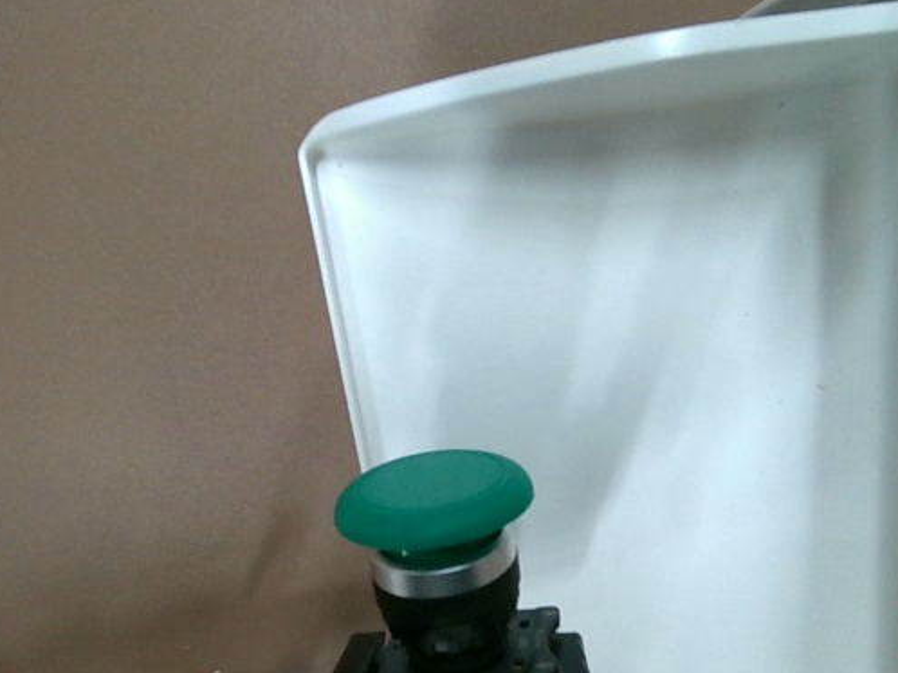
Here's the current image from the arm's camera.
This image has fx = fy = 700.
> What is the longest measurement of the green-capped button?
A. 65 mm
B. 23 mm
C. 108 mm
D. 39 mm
D
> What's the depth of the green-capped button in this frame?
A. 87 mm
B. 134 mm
B
